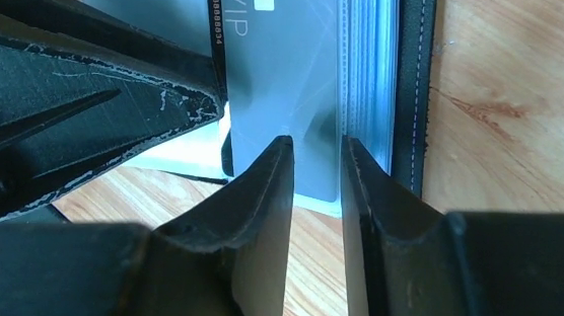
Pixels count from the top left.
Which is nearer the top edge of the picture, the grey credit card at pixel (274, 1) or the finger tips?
The grey credit card at pixel (274, 1) is nearer the top of the picture than the finger tips.
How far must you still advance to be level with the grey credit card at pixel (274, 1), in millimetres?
Around 38 millimetres forward.
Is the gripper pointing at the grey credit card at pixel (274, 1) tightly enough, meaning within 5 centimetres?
yes
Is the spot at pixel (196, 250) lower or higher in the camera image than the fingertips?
The spot at pixel (196, 250) is lower in the camera image.
